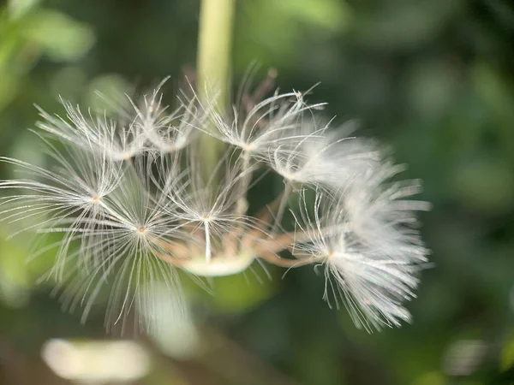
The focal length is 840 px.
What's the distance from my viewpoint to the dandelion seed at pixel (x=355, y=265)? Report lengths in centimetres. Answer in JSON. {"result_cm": 5}
